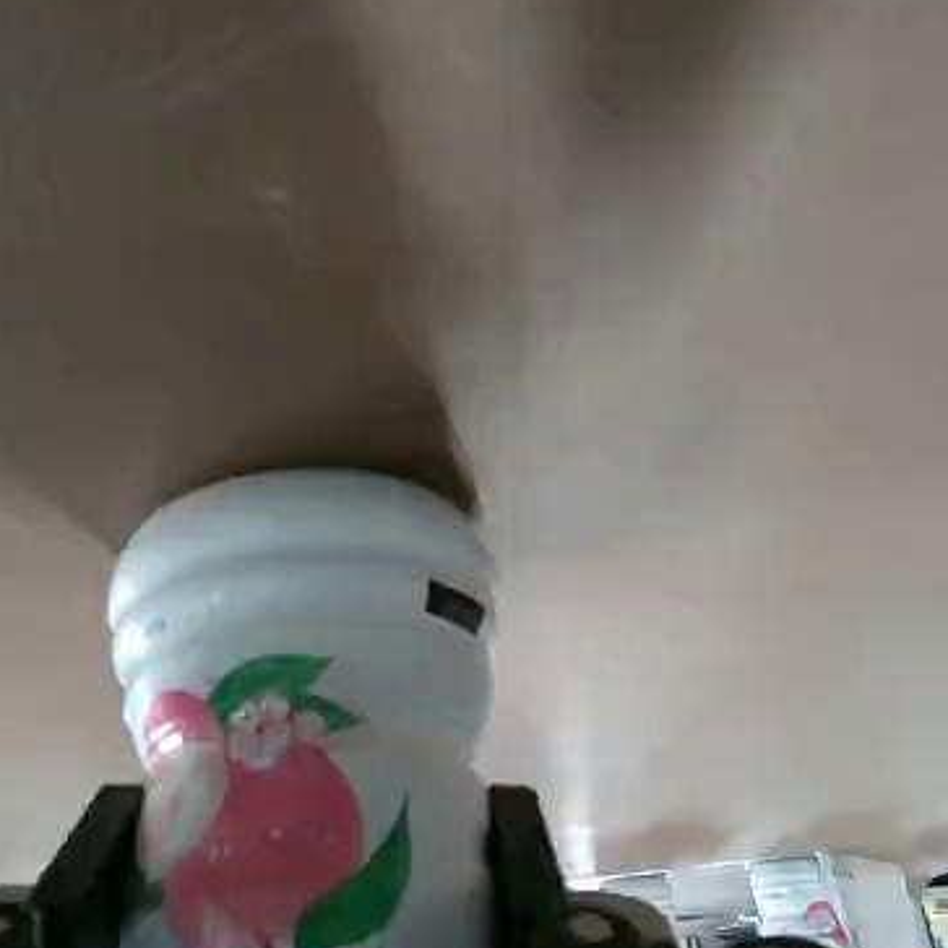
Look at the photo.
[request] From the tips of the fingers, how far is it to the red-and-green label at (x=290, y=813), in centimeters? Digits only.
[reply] 3.6
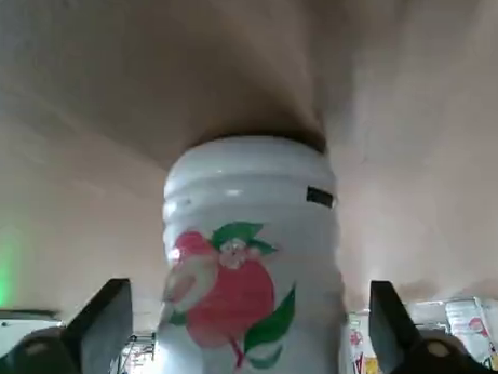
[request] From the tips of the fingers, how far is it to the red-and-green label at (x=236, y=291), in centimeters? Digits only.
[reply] 4.0
